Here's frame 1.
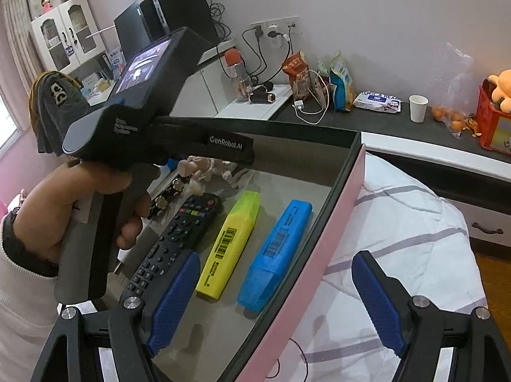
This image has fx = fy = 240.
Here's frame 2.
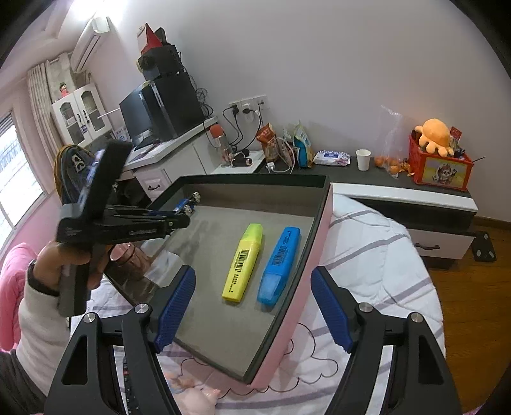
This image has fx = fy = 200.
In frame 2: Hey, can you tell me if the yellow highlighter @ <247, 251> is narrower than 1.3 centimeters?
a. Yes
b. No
b
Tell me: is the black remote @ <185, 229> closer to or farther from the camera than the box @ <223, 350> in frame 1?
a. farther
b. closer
a
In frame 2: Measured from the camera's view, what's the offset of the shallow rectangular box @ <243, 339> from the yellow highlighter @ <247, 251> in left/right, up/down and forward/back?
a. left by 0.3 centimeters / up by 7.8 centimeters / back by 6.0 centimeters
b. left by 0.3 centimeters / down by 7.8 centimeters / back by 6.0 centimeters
b
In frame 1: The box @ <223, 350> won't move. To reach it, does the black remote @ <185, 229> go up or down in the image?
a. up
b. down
b
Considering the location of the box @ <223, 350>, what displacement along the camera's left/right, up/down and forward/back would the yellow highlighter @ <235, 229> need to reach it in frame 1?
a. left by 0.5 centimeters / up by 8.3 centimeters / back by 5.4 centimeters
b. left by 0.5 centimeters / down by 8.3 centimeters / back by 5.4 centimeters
b
